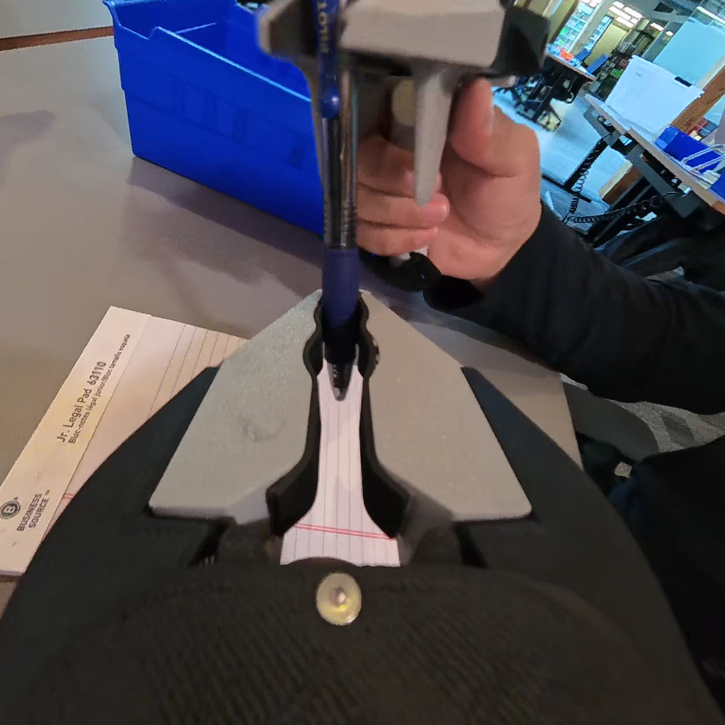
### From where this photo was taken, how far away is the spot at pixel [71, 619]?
Looks like 0.052 m.

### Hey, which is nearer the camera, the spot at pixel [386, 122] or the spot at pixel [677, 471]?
It's the spot at pixel [386, 122].

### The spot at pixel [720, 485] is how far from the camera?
About 0.350 m from the camera.

